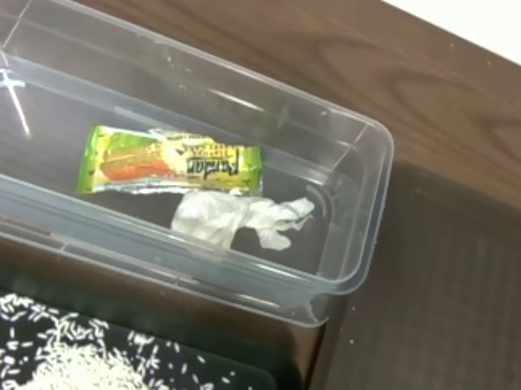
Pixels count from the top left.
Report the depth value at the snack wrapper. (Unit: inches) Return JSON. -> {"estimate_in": 16.1}
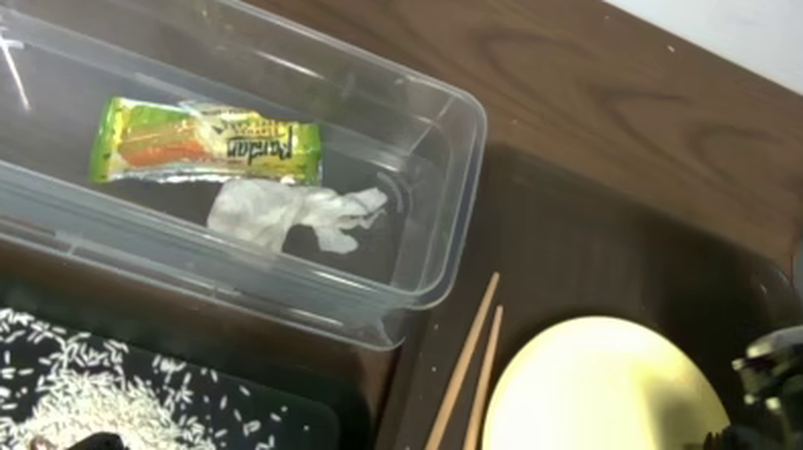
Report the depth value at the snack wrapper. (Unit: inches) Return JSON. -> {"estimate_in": 16.1}
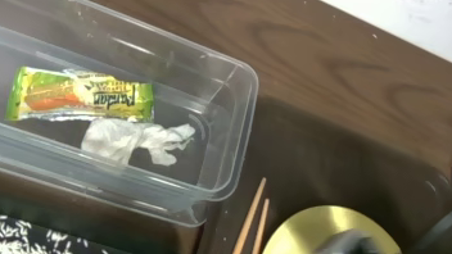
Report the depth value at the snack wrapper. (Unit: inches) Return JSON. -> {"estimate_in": 16.1}
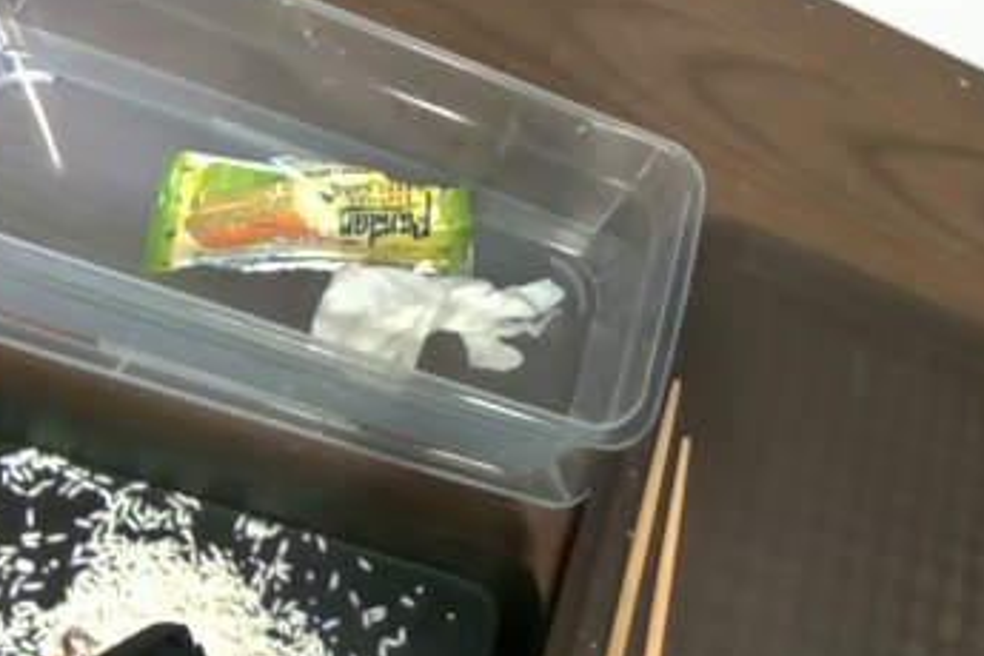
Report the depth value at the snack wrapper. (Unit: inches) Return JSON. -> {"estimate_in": 16.1}
